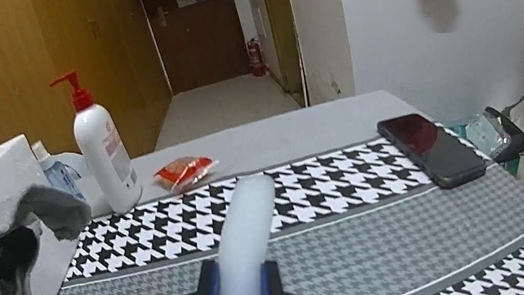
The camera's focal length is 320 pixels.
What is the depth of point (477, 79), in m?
1.258
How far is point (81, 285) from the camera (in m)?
0.313
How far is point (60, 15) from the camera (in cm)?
126.0
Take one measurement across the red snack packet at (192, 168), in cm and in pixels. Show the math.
Actual span ≈ 8.7 cm
Edges: (156, 182), (213, 161)
Span in the image = √((213 − 156)² + (182 − 161)²) = 61 px
